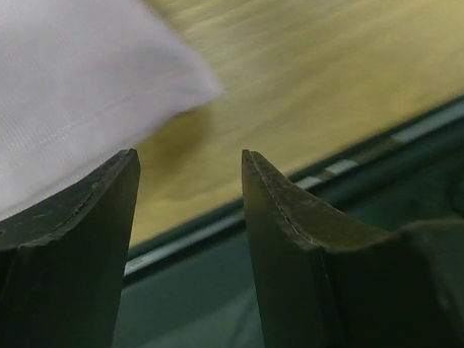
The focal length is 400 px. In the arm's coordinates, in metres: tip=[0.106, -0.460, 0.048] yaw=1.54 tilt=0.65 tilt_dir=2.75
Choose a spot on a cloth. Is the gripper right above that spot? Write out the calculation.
Cloth: at (26, 65)
Where the gripper would land: (173, 134)
Offset right in the picture ≈ -0.058 m
Offset up in the picture ≈ 0.034 m
Picture right, in the arm's axes = (cos(yaw), sin(yaw)) = (cos(1.54), sin(1.54)) = (0.031, 1.000)
Picture up, in the arm's axes = (-sin(yaw), cos(yaw)) = (-1.000, 0.031)
Move = offset right × picture right + offset up × picture up = -0.058 × (0.031, 1.000) + 0.034 × (-1.000, 0.031) = (-0.036, -0.057) m
Goal = tip + move = (0.106, -0.460) + (-0.036, -0.057) = (0.070, -0.517) m
Distance to move = √((-0.036)² + (-0.057)²) = 0.067 m
Lined up (within 0.02 m)? 0.067 ≥ 0.02, so no
